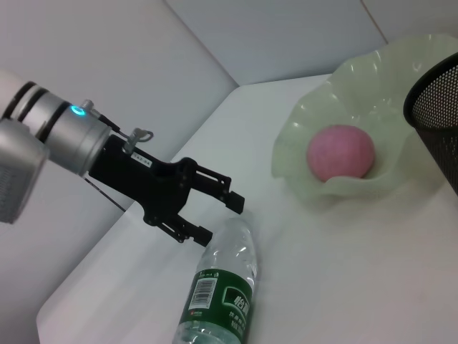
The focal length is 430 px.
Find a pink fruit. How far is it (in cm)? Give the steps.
Pixel: (341, 152)
Edges: (306, 156), (374, 148)
Apparent span = √((374 - 306)² + (156 - 148)²) = 68 px
True span ≈ 6.5 cm
Distance = focal length × true span / apparent span = 430 × 6.5 / 68 = 41.1 cm
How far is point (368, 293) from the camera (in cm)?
34.3
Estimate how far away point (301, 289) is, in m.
0.393
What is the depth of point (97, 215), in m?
0.849
